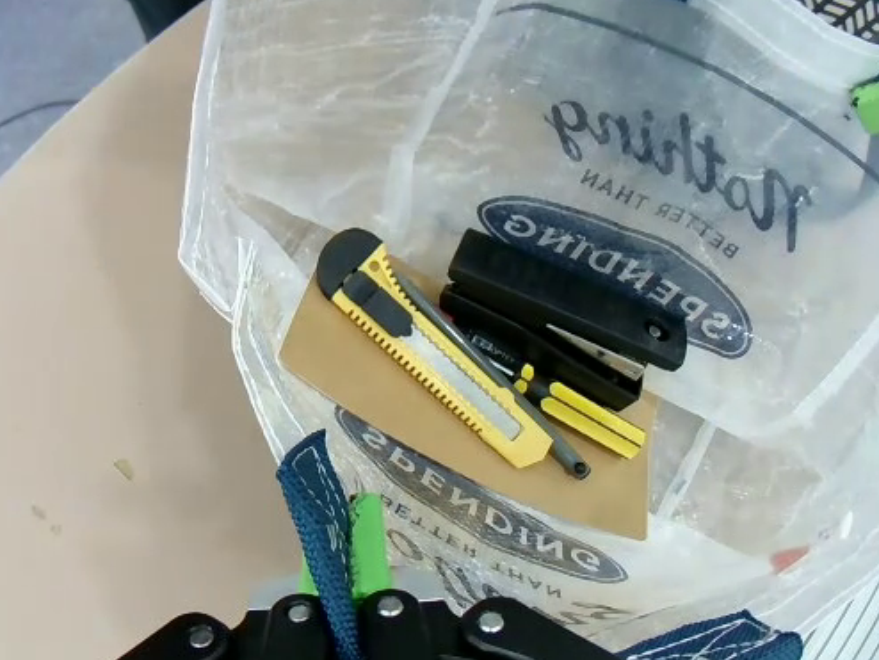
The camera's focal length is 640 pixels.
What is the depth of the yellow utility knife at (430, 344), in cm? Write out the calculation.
True size ≈ 10.6 cm
Edge pixels: (328, 242), (543, 457)
Size in the image = √((543 - 328)² + (457 - 242)²) = 304 px
Depth = focal length × true size / size in the image = 640 × 10.6 / 304 = 22.3 cm
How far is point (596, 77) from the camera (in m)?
0.16
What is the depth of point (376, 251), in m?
0.22
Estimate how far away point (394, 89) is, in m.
0.18
